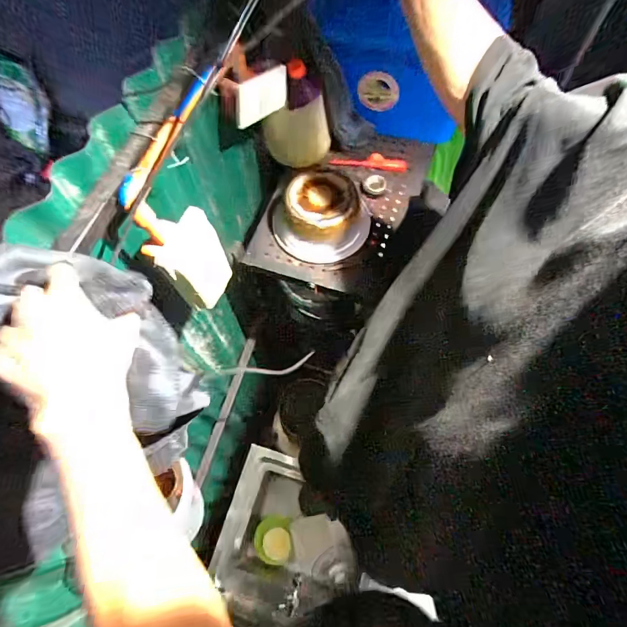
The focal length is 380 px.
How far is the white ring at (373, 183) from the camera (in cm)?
84.7
